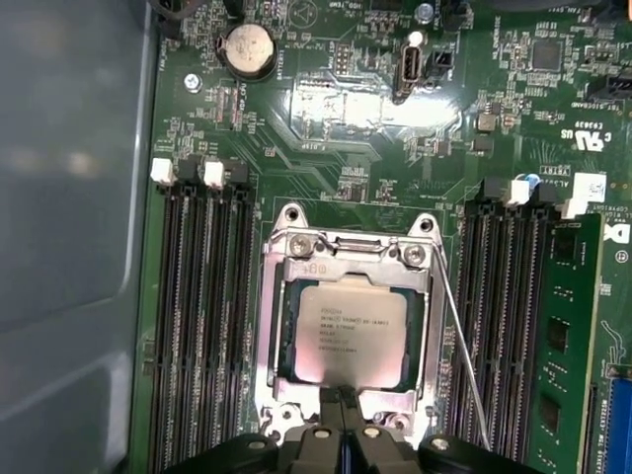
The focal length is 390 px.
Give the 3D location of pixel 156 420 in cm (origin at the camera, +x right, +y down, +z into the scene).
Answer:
(-6.8, 7.6, 16.5)

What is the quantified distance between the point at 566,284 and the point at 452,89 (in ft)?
0.292

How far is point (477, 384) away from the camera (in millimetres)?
161

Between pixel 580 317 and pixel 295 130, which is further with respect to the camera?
pixel 295 130

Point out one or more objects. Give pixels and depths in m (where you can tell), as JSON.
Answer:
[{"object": "thin wire locking lever", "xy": [467, 357]}, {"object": "coin battery", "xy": [247, 48], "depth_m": 0.158}, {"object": "cpu cover", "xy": [345, 266], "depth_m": 0.157}, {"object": "grey case wall", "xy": [69, 197], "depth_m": 0.121}]

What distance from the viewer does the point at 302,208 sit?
164 millimetres

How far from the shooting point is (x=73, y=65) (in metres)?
0.118

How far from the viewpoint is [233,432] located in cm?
16.5

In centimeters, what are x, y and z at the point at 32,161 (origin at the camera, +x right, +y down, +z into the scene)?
(-7.7, -2.2, 10.5)

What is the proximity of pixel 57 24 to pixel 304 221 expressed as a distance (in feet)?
0.335

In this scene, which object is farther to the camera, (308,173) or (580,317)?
(308,173)

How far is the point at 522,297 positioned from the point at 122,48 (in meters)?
0.183

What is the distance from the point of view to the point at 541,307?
0.511 ft

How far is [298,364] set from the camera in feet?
0.515

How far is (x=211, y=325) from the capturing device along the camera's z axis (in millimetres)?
164

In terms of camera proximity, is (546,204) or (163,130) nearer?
(546,204)

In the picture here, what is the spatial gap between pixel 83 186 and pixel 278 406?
11.2 cm

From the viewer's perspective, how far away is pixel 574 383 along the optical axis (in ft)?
0.441
